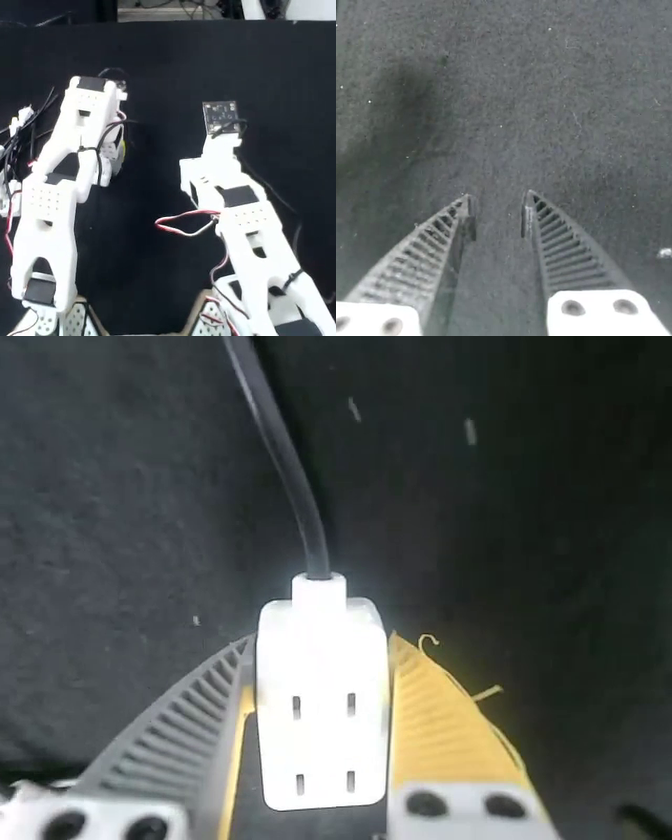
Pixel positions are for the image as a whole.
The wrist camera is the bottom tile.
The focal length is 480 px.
How far back from the lens is the spot at pixel (33, 498), in m? Reply in plain English.
Maybe 0.096 meters.

Is the outlet socket at pixel (320, 693) less than 0.047 meters out from the lens?
No.

Find the depth of the spot at pixel (103, 601). Give it in m. Reply in plain English.
Its depth is about 0.114 meters.

Along the viewing direction, how far away is the spot at pixel (504, 445), in m? Reply in plain English.
Approximately 0.096 meters.

Please estimate how far the spot at pixel (245, 595) lies from the outlet socket at pixel (320, 693). Give it in m. Reply in plain English.
That's roughly 0.029 meters.

How long would a straight line from the spot at pixel (103, 601) to the spot at pixel (598, 520) be, in m? Reply in plain English.
Roughly 0.116 meters.

Roughly how much farther back than the spot at pixel (311, 438) is the spot at pixel (245, 595), in m? Reply in plain English.
The spot at pixel (245, 595) is farther by 0.021 meters.

